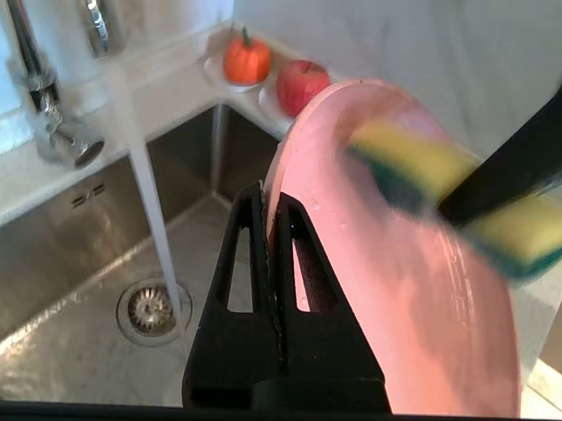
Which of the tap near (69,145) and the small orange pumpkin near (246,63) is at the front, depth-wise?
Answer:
The tap is in front.
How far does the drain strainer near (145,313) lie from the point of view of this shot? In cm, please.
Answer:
Its depth is about 62.9cm.
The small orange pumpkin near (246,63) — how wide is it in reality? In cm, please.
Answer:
Probably around 7.2cm.
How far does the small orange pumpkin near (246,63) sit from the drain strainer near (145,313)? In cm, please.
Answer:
42.8cm
